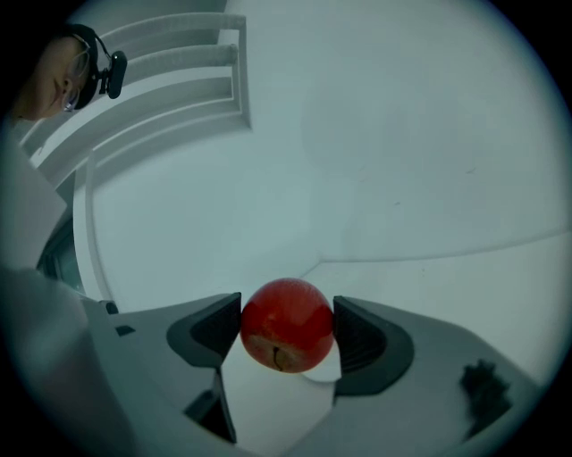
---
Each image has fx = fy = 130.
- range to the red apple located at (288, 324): 65 mm
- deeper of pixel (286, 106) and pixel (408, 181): Pixel (286, 106)
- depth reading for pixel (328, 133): 318 mm
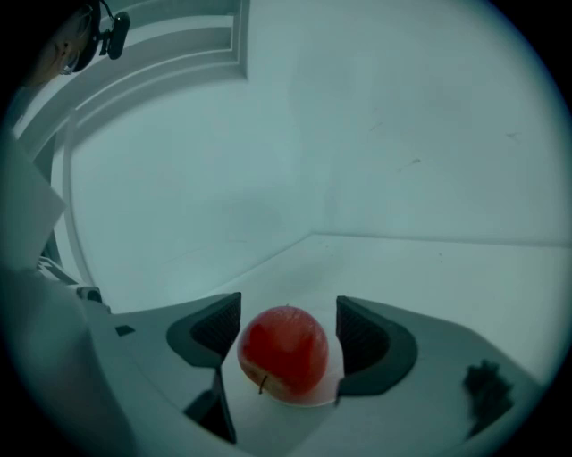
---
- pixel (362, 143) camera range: 242 mm
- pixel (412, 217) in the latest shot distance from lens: 229 mm
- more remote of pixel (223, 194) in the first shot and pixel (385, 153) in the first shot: Pixel (223, 194) in the first shot
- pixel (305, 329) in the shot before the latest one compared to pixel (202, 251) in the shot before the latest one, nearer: Pixel (305, 329) in the shot before the latest one
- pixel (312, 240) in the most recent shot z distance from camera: 514 mm
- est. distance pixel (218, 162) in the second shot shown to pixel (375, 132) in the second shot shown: 464 mm
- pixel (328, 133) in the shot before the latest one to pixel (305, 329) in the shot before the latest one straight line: 422 mm
